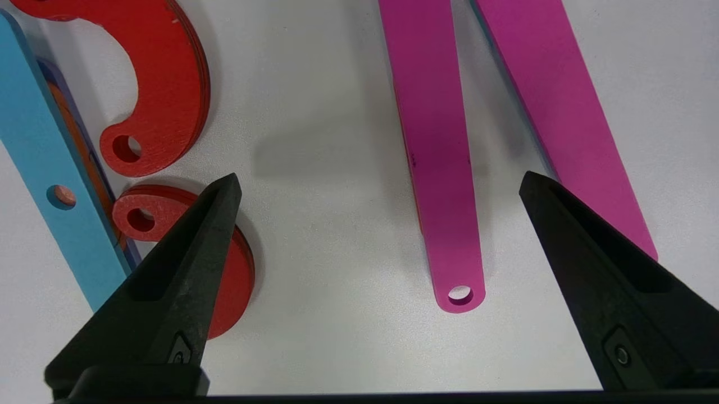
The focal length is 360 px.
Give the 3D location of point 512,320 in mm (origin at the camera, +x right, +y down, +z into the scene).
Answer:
(70, 54, 161)

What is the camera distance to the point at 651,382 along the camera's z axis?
6.8 cm

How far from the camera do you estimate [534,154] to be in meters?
0.130

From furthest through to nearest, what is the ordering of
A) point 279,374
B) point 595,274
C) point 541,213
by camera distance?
point 279,374
point 541,213
point 595,274

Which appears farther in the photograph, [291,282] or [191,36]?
[291,282]

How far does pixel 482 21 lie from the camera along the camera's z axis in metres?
0.113

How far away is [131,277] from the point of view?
78 mm

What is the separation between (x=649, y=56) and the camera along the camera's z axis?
11.7 centimetres

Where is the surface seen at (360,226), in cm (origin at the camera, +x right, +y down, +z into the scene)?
(0.2, 1.1, 14.2)

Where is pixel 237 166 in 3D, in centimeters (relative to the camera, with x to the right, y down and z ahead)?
(-4.3, -1.2, 13.3)

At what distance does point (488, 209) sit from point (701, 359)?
82mm

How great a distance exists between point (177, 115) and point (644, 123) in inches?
6.30

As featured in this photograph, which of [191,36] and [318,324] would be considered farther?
[318,324]

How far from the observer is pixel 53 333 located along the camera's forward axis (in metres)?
0.165

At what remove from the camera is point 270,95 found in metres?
0.123

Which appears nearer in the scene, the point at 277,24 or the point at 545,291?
the point at 277,24

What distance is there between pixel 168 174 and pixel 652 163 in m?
0.179

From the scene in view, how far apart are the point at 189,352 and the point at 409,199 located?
0.088 meters

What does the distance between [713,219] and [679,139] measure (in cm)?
4.0

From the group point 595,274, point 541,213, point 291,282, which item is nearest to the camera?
point 595,274

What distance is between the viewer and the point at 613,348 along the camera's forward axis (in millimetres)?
79

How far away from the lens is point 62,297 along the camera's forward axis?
157 millimetres

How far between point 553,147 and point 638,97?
3.7 centimetres
